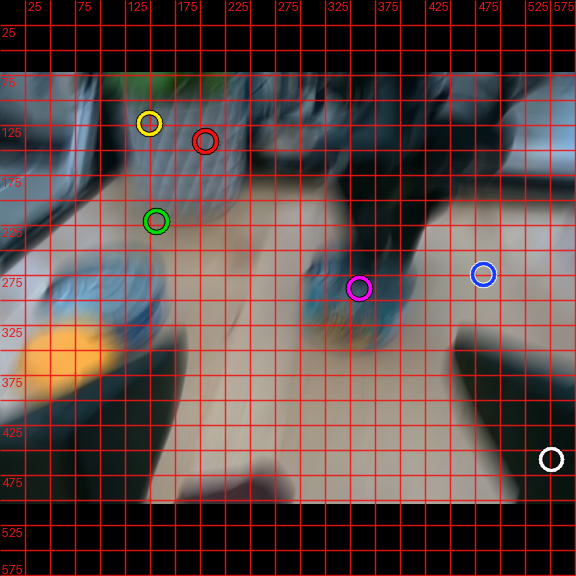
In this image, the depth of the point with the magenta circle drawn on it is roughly 299 mm.
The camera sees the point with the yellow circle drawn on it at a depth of 385 mm.
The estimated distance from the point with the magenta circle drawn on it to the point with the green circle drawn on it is 260 mm.
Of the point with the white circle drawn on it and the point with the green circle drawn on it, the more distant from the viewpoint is the point with the green circle drawn on it.
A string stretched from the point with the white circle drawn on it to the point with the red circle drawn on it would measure 400 mm.
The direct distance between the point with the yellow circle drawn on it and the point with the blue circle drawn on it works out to 361 mm.
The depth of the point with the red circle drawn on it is 402 mm.
